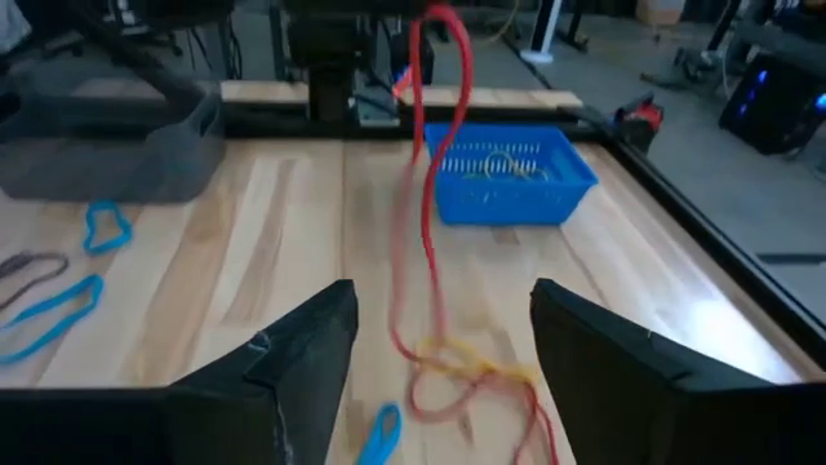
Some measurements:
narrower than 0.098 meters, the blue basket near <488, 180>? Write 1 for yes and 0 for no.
0
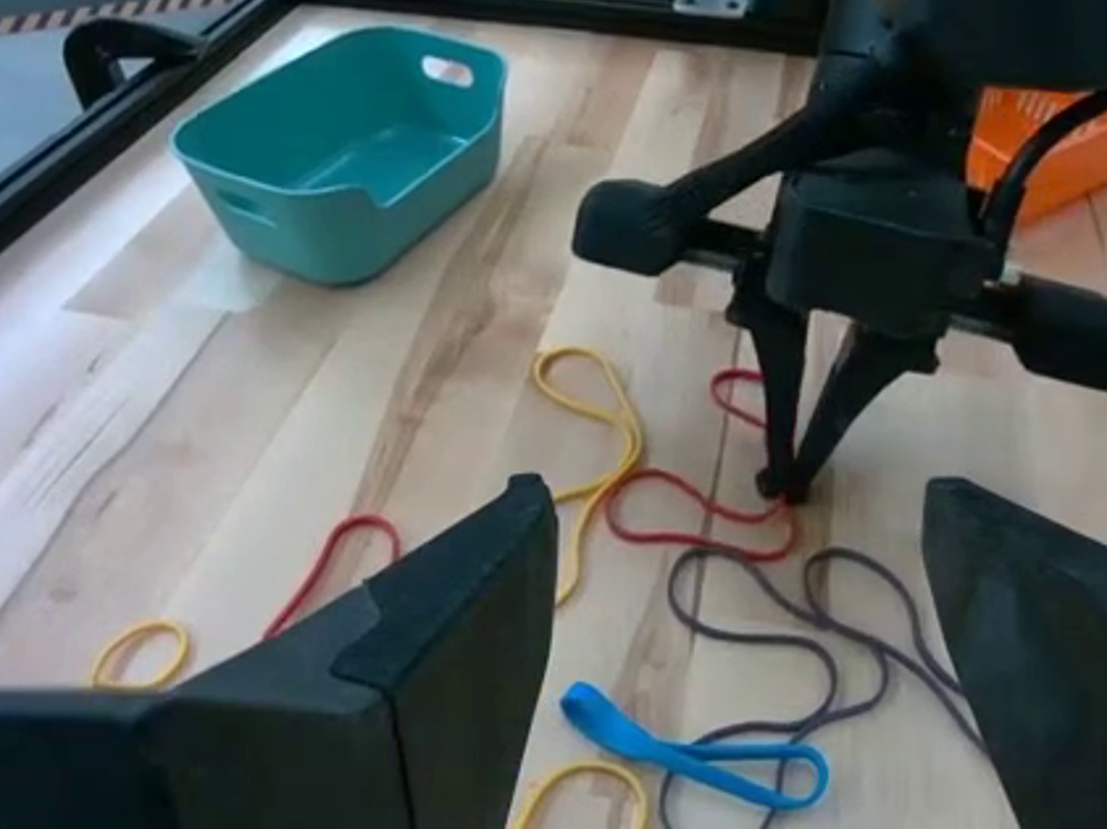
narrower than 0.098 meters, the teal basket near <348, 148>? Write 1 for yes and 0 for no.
0
